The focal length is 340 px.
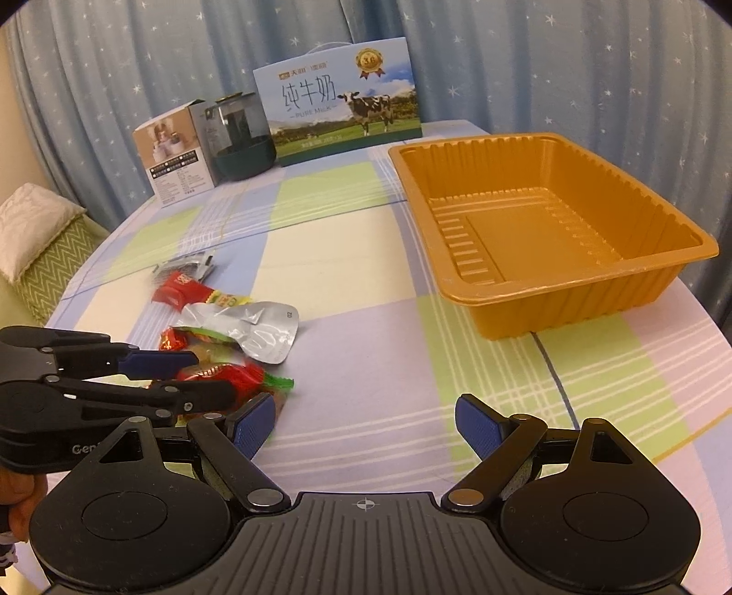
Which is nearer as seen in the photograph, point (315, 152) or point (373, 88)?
point (373, 88)

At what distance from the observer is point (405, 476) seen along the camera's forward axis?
0.162 m

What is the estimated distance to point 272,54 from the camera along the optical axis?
67.6 cm

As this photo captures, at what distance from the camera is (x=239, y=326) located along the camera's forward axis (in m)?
0.243

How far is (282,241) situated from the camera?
36.5cm

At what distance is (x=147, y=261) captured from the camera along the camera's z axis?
417mm

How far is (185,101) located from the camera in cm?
76.8

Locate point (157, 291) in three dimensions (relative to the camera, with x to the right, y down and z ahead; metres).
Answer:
(-0.205, -0.025, 0.294)

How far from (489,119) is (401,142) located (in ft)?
0.942

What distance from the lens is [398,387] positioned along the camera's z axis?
0.667 feet

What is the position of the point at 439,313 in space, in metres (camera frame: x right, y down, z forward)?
(0.053, -0.003, 0.241)

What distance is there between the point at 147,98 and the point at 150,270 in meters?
0.827

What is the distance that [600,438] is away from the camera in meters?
0.072

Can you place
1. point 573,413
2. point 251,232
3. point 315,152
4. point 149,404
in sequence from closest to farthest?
point 149,404, point 573,413, point 251,232, point 315,152

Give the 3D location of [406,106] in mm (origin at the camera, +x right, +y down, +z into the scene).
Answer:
(74, -377, 530)

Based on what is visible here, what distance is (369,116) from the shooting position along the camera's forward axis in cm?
53.9

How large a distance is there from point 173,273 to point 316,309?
177 millimetres

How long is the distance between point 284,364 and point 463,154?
0.955 feet

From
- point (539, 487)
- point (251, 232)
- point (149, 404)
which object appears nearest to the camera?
point (539, 487)

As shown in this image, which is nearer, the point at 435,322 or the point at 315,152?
the point at 435,322

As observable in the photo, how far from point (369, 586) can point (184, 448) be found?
0.206 feet

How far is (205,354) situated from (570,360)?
0.257 metres

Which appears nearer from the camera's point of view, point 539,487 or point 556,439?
point 539,487
